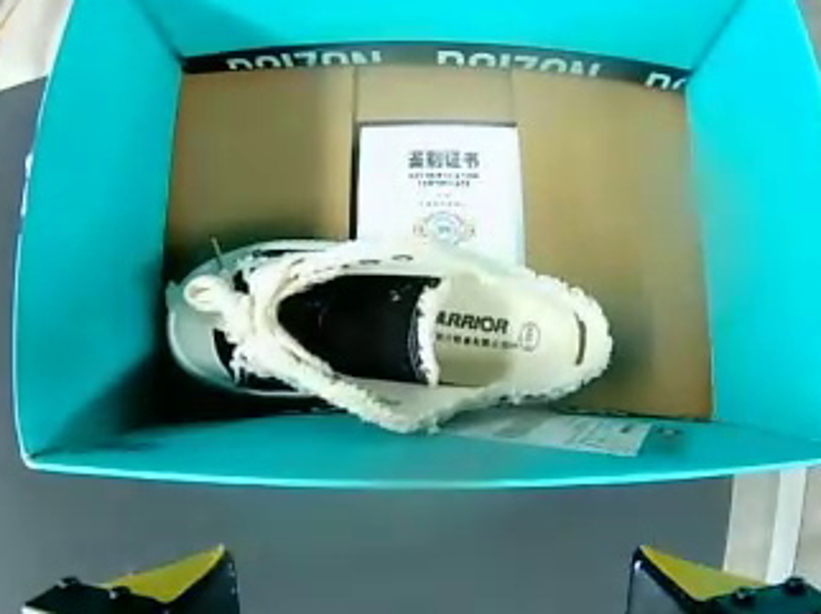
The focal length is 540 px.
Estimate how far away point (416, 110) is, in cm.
34.4
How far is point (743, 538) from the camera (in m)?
1.167
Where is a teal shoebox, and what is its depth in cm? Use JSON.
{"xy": [77, 225], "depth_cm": 23.4}
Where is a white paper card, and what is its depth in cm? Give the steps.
Location: (442, 187)
Endpoints: (358, 192), (521, 192)
Apparent size = 521 - 358 = 163 px
Physical size: about 11.0 cm
Distance = focal length * physical size / apparent size = 540 * 11.0 / 163 = 36.4 cm
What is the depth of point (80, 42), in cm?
20.3
